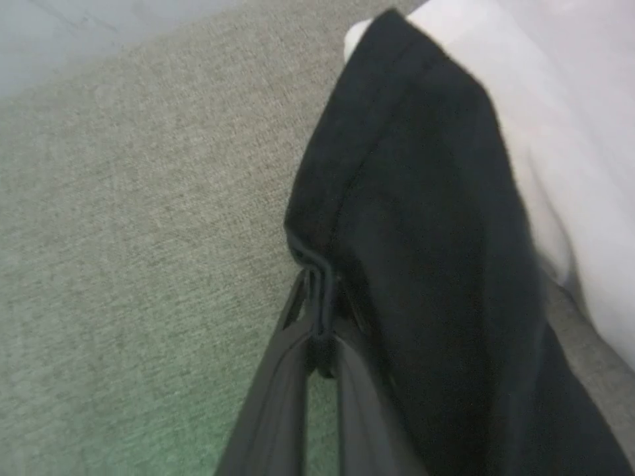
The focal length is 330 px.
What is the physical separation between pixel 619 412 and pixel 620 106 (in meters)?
0.106

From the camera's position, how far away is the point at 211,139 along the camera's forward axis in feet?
0.419

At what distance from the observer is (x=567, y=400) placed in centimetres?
8.3

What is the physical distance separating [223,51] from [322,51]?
0.043m

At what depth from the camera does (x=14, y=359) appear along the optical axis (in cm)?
11.0

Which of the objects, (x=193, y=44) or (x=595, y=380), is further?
(x=193, y=44)

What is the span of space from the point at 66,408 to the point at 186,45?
0.145m

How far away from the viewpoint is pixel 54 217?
0.124 m

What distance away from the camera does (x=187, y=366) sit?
103 millimetres

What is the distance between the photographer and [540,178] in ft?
0.319

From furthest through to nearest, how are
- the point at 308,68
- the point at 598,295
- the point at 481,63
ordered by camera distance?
1. the point at 308,68
2. the point at 481,63
3. the point at 598,295

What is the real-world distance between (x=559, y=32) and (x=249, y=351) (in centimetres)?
17.0

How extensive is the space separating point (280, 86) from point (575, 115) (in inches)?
4.27

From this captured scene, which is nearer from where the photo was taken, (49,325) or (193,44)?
(49,325)

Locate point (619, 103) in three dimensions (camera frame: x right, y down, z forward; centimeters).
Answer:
(11.3, -5.0, 11.3)

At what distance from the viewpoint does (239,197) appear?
0.388 ft

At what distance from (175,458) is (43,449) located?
43 millimetres

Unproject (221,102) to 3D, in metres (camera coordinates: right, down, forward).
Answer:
(-0.039, -0.055, 0.133)

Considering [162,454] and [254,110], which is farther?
[254,110]

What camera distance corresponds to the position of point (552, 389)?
85 millimetres

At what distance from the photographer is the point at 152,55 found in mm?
145

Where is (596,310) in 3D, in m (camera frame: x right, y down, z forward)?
(0.080, 0.021, 0.090)

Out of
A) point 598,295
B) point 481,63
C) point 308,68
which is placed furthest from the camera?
point 308,68
